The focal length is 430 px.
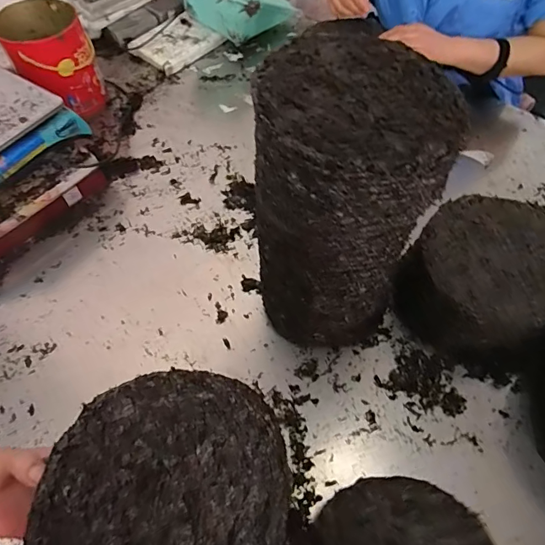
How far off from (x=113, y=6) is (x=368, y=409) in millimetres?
1091

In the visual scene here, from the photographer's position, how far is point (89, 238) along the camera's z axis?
0.770 m

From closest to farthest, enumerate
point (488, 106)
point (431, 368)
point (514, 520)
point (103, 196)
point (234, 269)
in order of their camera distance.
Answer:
point (514, 520)
point (431, 368)
point (234, 269)
point (103, 196)
point (488, 106)

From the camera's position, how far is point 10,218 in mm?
716

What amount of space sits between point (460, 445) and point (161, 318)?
469 millimetres

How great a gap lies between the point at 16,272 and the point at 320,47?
621 mm

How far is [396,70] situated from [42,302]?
0.629 meters

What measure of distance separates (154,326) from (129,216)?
0.770 ft

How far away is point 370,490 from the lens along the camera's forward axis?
19.16 inches

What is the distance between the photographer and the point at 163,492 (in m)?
0.350

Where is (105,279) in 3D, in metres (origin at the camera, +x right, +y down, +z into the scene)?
(-0.283, 0.012, 0.725)

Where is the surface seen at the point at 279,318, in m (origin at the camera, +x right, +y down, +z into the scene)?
(0.010, 0.068, 0.636)

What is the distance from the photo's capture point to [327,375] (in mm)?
628

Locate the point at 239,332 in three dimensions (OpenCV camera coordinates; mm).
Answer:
(-52, 93, 667)

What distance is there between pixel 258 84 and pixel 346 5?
1.869 feet

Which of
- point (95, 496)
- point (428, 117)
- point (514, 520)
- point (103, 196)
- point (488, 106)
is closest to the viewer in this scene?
point (95, 496)

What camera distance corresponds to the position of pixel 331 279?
532 mm

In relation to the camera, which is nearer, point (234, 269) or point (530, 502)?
point (530, 502)

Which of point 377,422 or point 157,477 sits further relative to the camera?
point 377,422

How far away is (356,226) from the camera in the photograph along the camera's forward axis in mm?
423

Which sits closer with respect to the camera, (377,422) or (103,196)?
(377,422)

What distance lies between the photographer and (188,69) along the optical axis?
101.9 centimetres

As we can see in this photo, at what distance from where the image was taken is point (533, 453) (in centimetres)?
56.9
